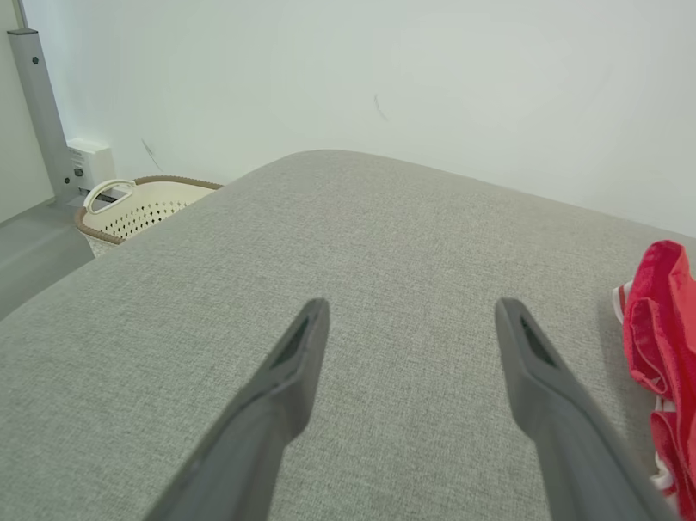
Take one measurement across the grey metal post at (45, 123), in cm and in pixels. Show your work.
Real span ≈ 30.2 cm
Opposite edges: (21, 28), (66, 201)
Apparent span = √((66 - 21)² + (201 - 28)²) = 179 px
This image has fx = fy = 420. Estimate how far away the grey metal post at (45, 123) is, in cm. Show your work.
Distance = focal length × real span / apparent span = 420 × 30.2 / 179 = 70.9 cm
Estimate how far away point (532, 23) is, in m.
0.536
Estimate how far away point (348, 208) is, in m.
0.365
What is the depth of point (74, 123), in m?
0.801
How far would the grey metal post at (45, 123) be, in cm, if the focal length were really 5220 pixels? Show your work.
Distance = focal length × real span / apparent span = 5220 × 30.2 / 179 = 880.7 cm
